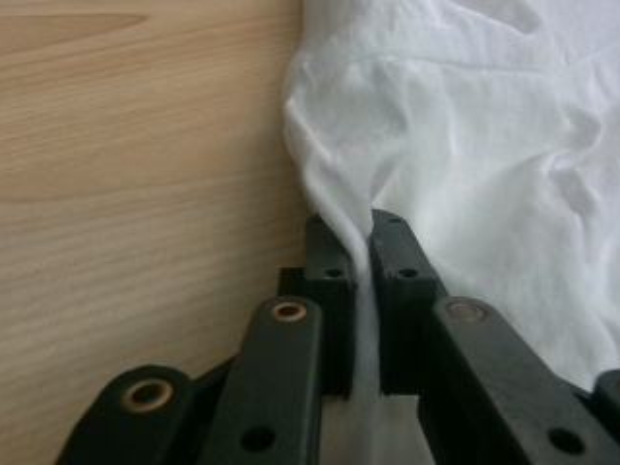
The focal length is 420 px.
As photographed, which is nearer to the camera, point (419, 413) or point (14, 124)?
point (419, 413)

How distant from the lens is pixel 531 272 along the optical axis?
0.10m

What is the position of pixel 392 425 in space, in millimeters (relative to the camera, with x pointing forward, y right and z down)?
(82, 16, 38)

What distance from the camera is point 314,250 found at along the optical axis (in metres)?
0.09

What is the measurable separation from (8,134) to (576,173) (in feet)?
0.54

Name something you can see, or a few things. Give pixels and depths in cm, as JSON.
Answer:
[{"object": "white fabric", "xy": [359, 233], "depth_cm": 9.3}]

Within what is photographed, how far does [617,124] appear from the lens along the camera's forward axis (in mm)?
152

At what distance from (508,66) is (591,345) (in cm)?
10.4

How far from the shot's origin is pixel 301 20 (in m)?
0.15

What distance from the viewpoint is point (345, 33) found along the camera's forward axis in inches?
5.08

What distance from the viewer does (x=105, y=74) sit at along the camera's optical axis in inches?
4.91

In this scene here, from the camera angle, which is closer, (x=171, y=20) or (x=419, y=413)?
(x=419, y=413)

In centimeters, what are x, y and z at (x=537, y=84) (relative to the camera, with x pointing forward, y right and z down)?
(15.2, 8.3, -5.4)

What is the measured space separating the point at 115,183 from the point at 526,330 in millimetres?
109

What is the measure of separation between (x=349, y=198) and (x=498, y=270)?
0.04 metres

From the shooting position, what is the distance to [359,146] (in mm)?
111

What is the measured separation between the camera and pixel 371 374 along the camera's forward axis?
3.23 inches
